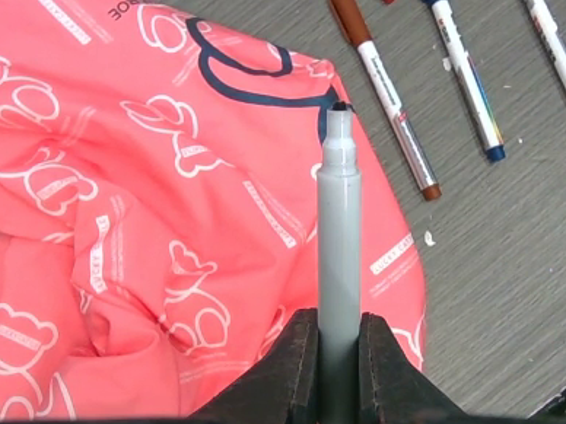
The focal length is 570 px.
How far from the camera would you say point (257, 209) is? Use cm.
28.8
How far from the camera would you say point (92, 18) is? Use cm.
34.1
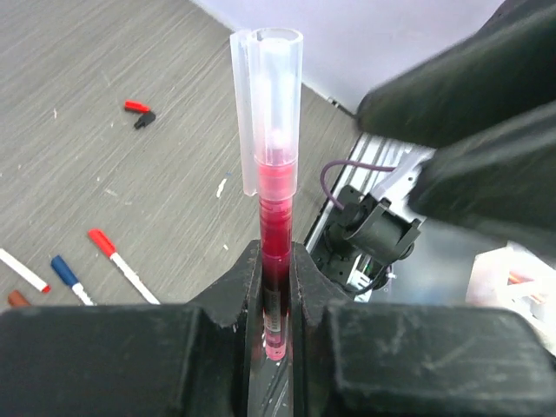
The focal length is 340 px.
How far from the camera would you say point (191, 253) is? Use cm.
46.6
How far from the camera would you say point (220, 264) is? Use cm.
47.5
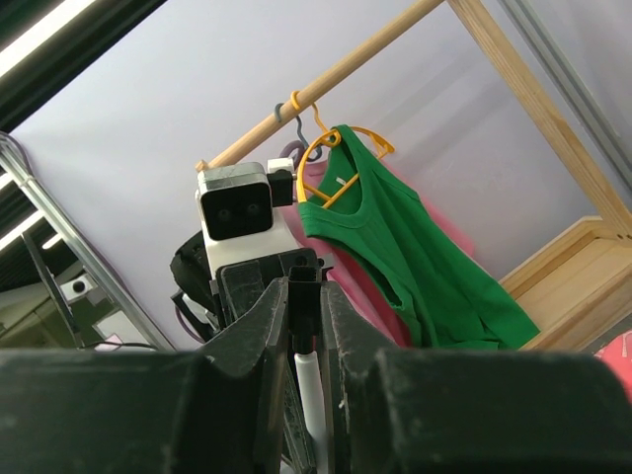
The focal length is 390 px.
How far from the camera would you say point (123, 229) is? Use cm.
82.0
How far from the camera would you say point (400, 21) is? Use cm.
62.6
